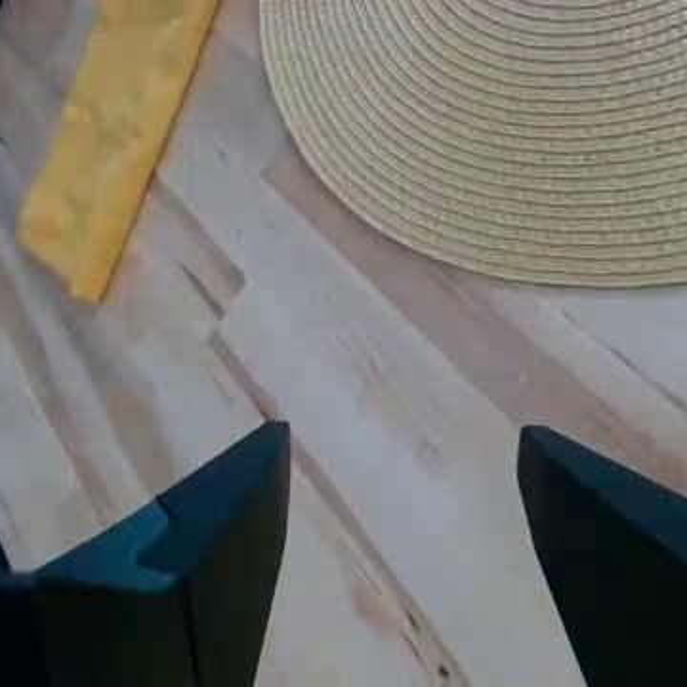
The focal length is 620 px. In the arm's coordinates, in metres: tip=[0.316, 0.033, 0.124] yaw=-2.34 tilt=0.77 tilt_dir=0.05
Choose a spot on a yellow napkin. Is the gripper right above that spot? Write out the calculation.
Yellow napkin: at (149, 31)
Where the gripper would land: (602, 442)
Offset right in the image ≈ -0.245 m
Offset up in the image ≈ 0.244 m
Image right, in the arm's axes = (cos(yaw), sin(yaw)) = (cos(-2.34), sin(-2.34)) = (-0.696, -0.718)
Image up, in the arm's axes = (-sin(yaw), cos(yaw)) = (0.718, -0.696)
Move = offset right × image right + offset up × image up = -0.245 × (-0.696, -0.718) + 0.244 × (0.718, -0.696) = (0.346, 0.006) m
Target = tip + move = (0.316, 0.033) + (0.346, 0.006) = (0.662, 0.039) m
Distance to move = √(0.346² + 0.006²) = 0.346 m
Lined up (within 0.02 m)? 0.346 ≥ 0.02, so no
